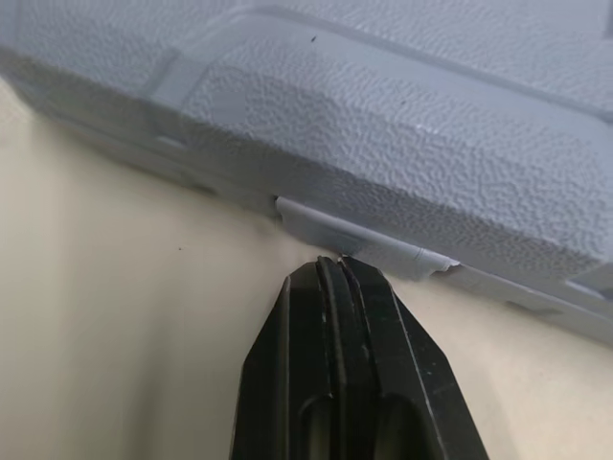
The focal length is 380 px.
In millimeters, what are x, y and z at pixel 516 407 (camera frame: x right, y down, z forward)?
(52, 44, 93)

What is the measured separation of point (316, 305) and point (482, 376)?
0.183ft

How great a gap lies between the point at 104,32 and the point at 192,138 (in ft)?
0.072

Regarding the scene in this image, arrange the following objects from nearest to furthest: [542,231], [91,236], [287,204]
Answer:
[542,231] → [287,204] → [91,236]

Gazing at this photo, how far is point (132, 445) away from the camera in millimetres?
83

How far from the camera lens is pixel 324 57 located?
61 millimetres

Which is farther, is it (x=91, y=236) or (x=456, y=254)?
(x=91, y=236)

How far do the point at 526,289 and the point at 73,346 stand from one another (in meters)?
0.105

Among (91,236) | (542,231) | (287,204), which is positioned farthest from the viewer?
(91,236)

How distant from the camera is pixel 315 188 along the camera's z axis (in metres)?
0.066

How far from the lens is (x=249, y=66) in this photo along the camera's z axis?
60 mm

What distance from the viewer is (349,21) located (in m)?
0.064

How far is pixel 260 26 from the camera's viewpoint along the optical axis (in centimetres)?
6.3

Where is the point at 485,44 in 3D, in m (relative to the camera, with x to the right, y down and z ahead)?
(0.030, -0.031, 0.063)

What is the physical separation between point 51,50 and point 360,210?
5.9 centimetres

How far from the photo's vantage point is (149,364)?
0.090m

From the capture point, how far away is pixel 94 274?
9.7cm

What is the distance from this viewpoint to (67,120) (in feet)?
0.269

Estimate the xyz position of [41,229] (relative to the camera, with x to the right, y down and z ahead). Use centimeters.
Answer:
(-7.0, 0.0, 9.9)

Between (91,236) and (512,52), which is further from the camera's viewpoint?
(91,236)

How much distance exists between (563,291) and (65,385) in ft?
0.361

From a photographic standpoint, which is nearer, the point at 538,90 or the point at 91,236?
the point at 538,90

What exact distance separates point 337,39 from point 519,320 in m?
0.083
